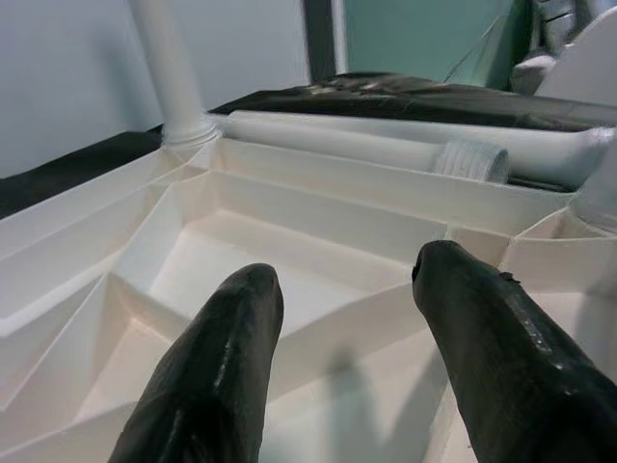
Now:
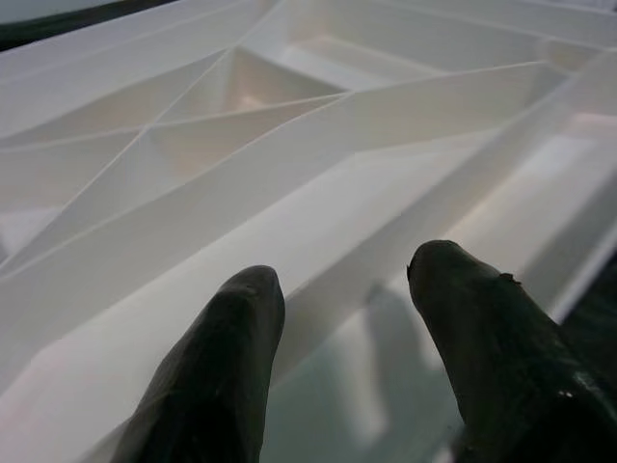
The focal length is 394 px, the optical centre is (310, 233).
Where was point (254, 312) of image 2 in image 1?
on the gripper
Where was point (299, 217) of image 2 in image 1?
out of view
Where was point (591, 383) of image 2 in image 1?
on the gripper
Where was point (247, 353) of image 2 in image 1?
on the gripper
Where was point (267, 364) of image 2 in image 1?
on the gripper
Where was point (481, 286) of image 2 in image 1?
on the gripper
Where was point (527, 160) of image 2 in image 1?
hidden
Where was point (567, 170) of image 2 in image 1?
hidden
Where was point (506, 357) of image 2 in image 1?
on the gripper
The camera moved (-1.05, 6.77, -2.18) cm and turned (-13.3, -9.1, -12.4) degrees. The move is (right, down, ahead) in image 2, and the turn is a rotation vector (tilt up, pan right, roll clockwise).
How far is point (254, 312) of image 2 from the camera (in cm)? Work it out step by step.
Match in image 1: it moves with the camera, so can't triangulate
Depth ≈ 7.7 cm
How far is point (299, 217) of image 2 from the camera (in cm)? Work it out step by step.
Match in image 1: out of view, so can't triangulate
Depth ≈ 16.9 cm
